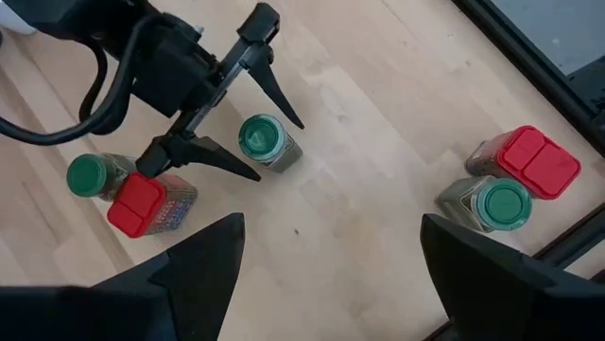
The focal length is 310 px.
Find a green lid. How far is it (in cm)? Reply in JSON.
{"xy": [503, 203], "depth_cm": 25.8}
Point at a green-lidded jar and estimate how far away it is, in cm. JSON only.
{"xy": [267, 145], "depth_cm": 28.9}
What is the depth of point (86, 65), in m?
0.44
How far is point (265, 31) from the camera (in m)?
0.25
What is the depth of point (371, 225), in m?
0.37
